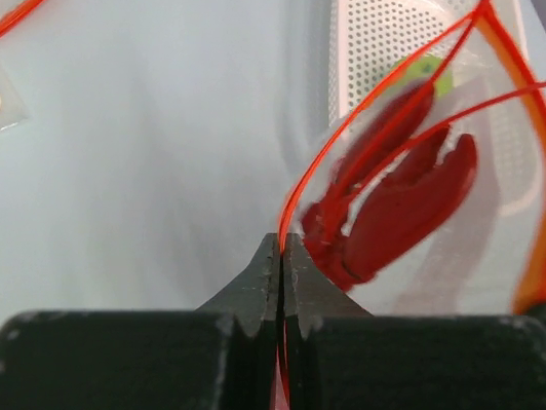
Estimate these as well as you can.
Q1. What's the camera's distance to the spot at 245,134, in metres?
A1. 0.425

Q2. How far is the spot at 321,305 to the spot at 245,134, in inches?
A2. 14.1

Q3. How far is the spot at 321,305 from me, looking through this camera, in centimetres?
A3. 8.3

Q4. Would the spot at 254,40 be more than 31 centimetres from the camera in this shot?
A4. yep

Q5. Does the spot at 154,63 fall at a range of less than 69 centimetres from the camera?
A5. yep

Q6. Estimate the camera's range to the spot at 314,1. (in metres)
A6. 0.495

